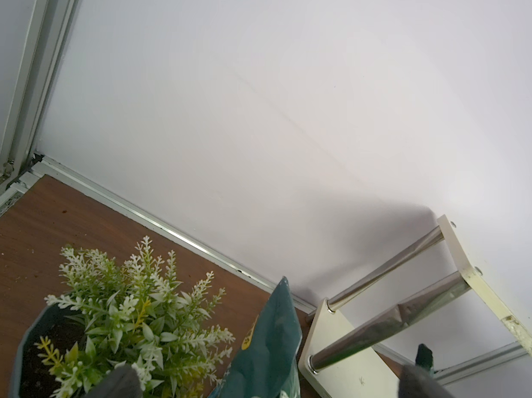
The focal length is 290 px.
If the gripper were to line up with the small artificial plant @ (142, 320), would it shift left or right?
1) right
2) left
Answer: 2)
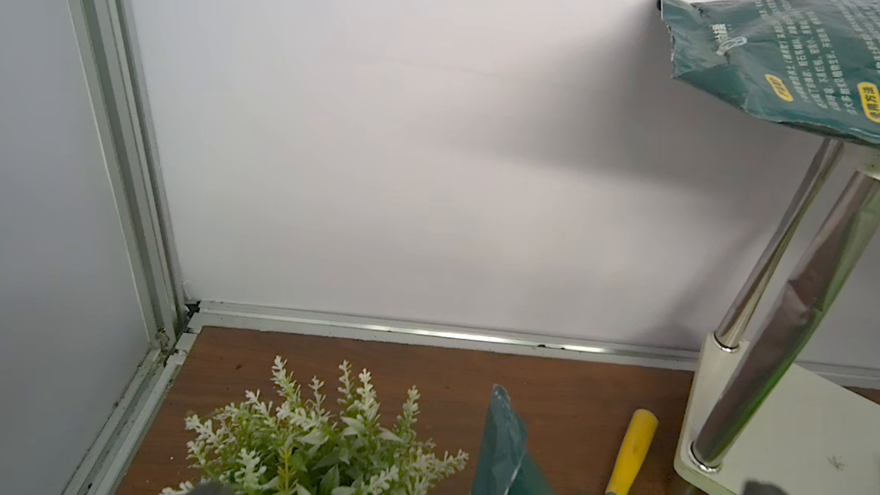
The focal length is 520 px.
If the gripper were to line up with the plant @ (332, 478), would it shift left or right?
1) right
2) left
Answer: 2)
